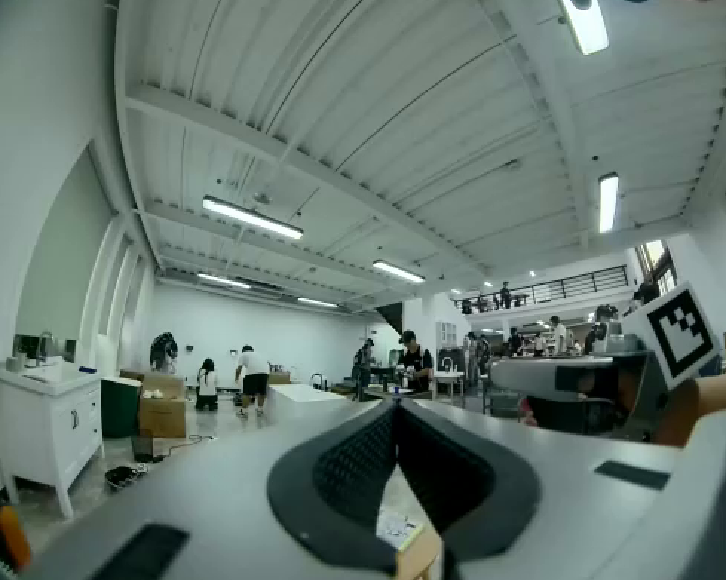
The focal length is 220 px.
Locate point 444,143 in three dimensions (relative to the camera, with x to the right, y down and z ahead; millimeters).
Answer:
(668, -1275, 1638)

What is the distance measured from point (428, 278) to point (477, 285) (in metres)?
0.998

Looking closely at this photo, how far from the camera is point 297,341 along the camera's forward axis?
16.876 ft

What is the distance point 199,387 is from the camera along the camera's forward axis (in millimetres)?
3296

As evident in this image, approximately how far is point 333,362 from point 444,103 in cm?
504.9

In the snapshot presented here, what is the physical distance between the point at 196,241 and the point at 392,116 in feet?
12.451

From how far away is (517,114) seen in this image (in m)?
1.218

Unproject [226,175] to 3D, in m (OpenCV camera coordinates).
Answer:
(-1.495, -1.213, 2.126)

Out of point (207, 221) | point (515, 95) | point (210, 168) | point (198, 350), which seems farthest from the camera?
point (198, 350)

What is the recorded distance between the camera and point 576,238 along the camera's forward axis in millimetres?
2535

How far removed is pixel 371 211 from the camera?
231.8 centimetres

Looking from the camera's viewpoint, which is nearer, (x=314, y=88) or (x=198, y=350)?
(x=314, y=88)

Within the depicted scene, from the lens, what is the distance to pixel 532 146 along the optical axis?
1.435m

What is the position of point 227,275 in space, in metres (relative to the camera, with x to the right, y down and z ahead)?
(-2.890, -0.314, 4.525)

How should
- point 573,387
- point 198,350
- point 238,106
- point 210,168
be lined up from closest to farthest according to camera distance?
point 573,387 < point 238,106 < point 210,168 < point 198,350

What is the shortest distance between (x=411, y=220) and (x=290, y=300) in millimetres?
3639

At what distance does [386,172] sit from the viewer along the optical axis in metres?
2.053

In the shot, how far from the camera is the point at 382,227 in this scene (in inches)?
117.02

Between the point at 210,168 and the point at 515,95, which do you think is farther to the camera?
the point at 210,168

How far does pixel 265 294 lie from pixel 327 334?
171.7 centimetres

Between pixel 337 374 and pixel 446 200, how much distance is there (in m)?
4.302

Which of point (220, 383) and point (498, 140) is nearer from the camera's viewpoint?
point (498, 140)

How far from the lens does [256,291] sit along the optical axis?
498.0cm
